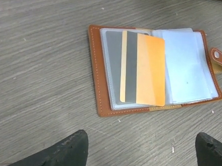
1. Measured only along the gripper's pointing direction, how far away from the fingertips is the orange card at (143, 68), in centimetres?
about 11.6 cm
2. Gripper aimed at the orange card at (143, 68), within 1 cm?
no
